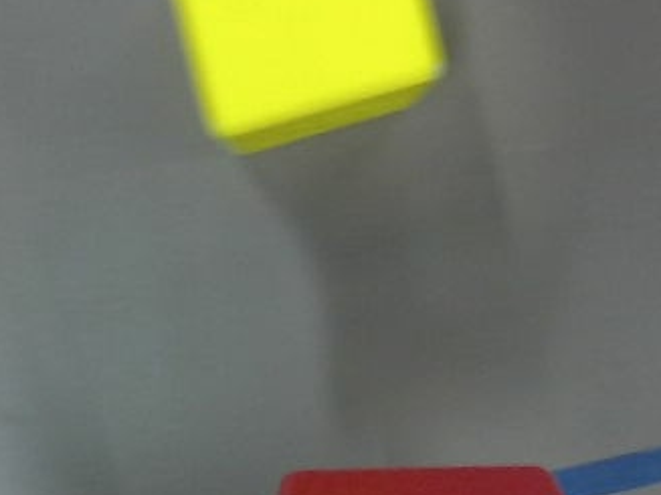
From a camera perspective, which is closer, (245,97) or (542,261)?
(245,97)

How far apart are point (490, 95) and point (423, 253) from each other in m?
0.044

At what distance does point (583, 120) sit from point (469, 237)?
43mm

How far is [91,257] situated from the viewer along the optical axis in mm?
243

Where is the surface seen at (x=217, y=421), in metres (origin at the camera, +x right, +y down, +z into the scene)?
(-0.030, 0.046, 0.244)

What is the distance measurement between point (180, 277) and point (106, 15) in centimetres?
6.8

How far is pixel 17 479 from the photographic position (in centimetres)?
24.3

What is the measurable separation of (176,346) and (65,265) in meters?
0.035

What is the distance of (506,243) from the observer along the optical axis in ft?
0.807

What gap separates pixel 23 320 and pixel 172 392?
4.3 cm

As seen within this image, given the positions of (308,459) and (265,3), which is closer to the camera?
(265,3)

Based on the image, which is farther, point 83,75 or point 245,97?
point 83,75

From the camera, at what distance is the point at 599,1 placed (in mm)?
246

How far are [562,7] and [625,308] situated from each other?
8.1 cm

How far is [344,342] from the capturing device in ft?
0.804

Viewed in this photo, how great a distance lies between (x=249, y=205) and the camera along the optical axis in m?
0.243

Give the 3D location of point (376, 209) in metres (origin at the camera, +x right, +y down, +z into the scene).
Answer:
(0.012, -0.010, 0.245)

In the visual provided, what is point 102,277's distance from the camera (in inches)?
9.56

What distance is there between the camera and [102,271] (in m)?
0.243

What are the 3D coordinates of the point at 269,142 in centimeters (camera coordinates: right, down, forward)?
(-1.5, -2.5, 22.8)

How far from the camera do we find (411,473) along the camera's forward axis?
0.529 ft
